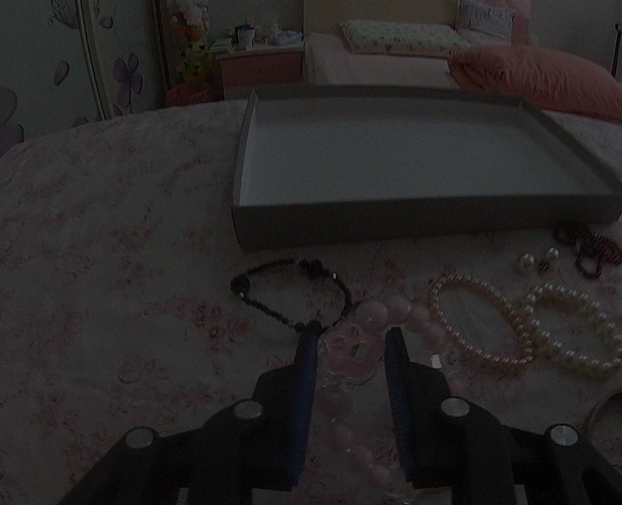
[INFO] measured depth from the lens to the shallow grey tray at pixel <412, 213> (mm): 217
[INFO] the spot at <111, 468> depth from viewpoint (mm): 54
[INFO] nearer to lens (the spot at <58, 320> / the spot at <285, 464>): spot at <285, 464>
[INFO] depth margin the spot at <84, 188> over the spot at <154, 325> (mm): 107
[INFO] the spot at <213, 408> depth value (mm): 157
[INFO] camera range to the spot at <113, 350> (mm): 178
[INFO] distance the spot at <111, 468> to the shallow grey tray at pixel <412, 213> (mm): 204
